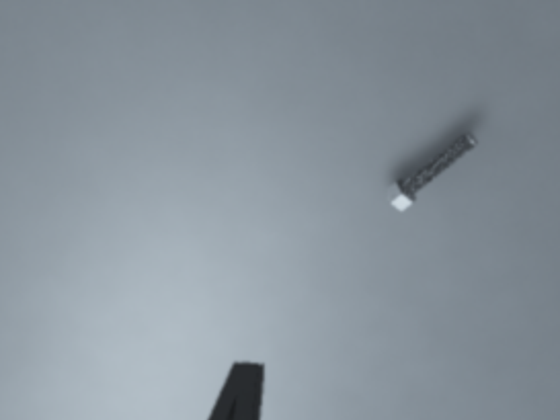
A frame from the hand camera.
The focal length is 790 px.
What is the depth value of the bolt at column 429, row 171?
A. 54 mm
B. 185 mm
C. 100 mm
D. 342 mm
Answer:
B.
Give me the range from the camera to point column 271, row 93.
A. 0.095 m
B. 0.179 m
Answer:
B.
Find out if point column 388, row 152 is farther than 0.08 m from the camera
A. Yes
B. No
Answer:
A.
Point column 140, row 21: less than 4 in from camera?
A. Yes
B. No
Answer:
B.
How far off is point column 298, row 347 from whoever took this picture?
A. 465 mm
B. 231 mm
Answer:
B.
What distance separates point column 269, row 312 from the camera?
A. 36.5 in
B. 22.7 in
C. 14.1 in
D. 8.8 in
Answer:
D.
